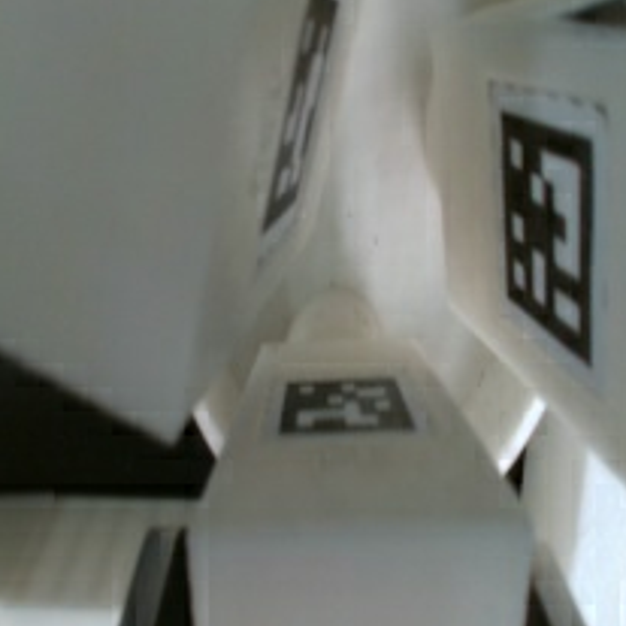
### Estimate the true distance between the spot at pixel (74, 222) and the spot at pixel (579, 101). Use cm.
6.5cm

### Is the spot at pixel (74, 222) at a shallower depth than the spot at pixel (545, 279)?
yes

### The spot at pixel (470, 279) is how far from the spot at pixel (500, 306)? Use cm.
1.2cm

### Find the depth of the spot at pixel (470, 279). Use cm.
10.8cm

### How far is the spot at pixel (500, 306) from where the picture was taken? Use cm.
9.7cm

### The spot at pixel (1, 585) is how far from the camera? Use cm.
13.6cm

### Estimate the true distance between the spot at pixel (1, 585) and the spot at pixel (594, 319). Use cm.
15.2cm

